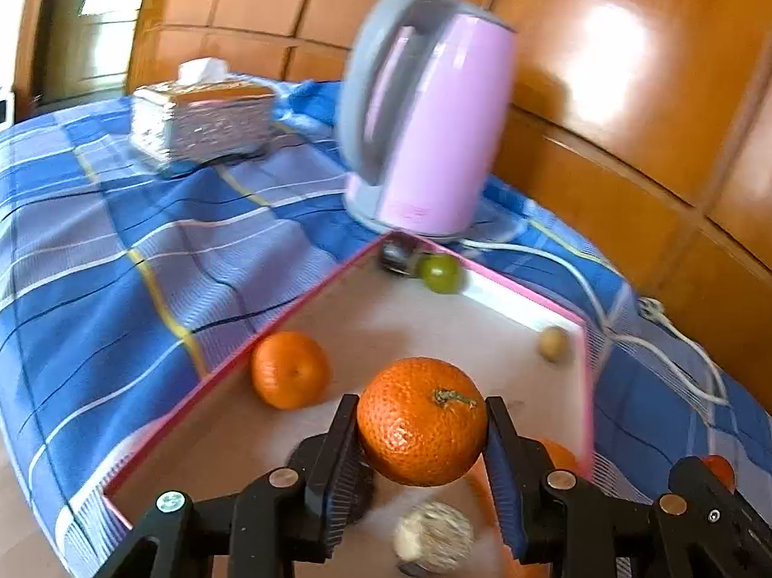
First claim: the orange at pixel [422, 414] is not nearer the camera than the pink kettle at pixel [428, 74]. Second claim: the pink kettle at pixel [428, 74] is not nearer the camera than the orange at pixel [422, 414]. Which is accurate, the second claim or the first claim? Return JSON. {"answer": "the second claim"}
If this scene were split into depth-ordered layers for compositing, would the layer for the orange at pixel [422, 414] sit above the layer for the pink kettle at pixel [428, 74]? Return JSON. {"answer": "yes"}
